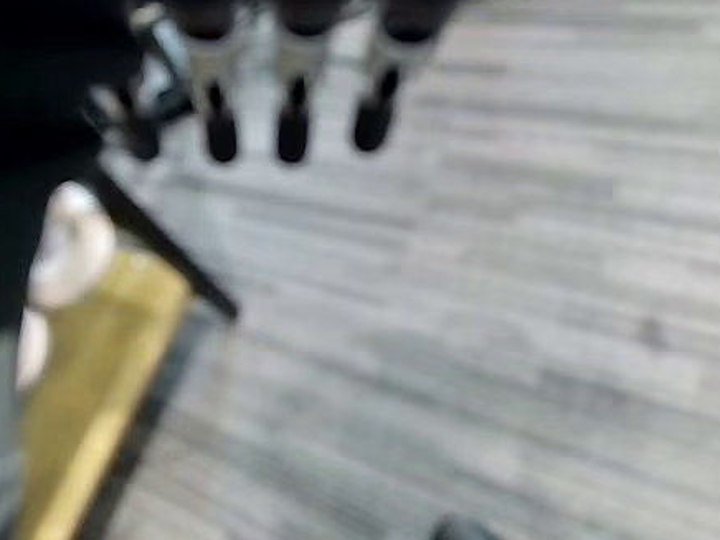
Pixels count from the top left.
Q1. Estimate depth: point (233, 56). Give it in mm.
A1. About 141 millimeters.

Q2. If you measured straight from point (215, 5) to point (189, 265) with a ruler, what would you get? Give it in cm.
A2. About 49.4 centimeters.

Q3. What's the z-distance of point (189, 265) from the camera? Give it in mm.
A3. About 569 millimeters.

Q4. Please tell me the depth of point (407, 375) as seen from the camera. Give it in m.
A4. About 0.649 meters.

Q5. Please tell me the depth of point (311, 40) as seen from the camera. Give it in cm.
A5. About 13.5 centimeters.

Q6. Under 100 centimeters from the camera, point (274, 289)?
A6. Yes.

